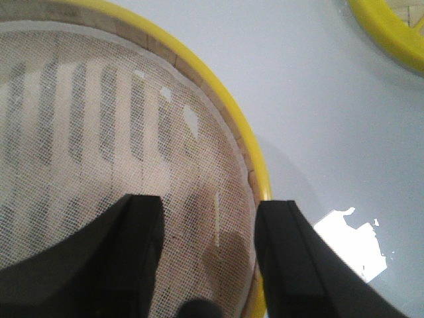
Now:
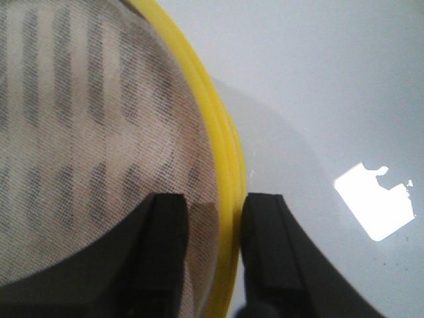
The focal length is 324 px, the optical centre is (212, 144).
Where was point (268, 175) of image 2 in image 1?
hidden
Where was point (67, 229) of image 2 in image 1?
hidden
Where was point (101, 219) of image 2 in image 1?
hidden
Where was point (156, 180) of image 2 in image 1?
hidden
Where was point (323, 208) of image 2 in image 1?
hidden
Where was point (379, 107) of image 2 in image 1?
[343, 154]
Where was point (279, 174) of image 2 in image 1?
hidden
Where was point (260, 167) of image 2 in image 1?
hidden
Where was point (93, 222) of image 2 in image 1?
hidden
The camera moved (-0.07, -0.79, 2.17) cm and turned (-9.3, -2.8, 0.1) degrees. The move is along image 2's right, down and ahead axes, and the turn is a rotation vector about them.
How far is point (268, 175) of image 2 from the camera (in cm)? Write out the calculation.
In image 1: hidden, so can't triangulate
Depth by eye ≈ 23.0 cm
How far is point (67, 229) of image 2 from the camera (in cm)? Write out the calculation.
In image 1: hidden, so can't triangulate
Depth by eye ≈ 16.8 cm
